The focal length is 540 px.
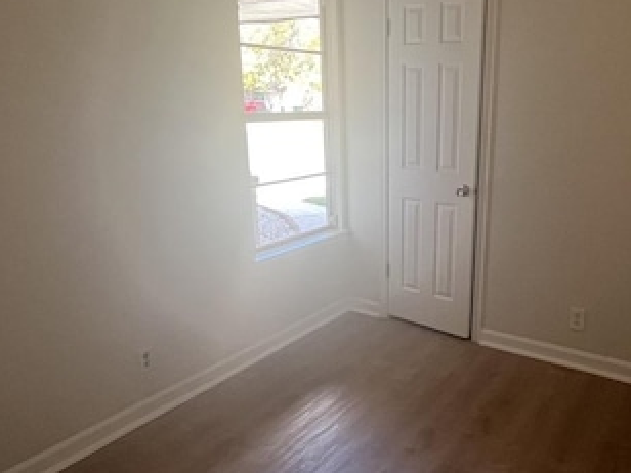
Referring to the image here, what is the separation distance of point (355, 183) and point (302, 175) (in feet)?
1.27

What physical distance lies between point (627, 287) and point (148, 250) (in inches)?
94.3

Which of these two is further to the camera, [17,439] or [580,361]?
[580,361]

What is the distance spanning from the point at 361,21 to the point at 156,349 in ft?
7.33

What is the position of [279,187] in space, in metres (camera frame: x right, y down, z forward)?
(-0.18, -0.30, 3.38)

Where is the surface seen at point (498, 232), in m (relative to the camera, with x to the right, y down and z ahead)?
(1.10, -0.02, 3.03)

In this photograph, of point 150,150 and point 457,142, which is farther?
point 457,142

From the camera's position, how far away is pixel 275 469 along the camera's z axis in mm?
2254

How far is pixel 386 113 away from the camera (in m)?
3.38

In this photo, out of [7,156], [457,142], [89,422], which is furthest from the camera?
[457,142]

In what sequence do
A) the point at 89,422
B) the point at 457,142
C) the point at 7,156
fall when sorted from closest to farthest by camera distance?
1. the point at 7,156
2. the point at 89,422
3. the point at 457,142

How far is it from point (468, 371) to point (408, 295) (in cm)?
77

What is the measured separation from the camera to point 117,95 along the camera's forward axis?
2426 mm

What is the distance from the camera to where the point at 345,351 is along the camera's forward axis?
3.26 metres

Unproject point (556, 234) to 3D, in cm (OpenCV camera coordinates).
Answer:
(135, -1, 281)

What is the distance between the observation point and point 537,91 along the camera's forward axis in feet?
8.94

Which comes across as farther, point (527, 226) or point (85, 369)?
point (527, 226)

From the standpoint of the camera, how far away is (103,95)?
2.38m

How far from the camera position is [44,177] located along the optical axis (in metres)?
2.23

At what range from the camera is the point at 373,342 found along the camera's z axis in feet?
11.0

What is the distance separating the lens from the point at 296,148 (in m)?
3.45

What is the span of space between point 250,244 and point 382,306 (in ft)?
3.67

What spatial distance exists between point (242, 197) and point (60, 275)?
99cm
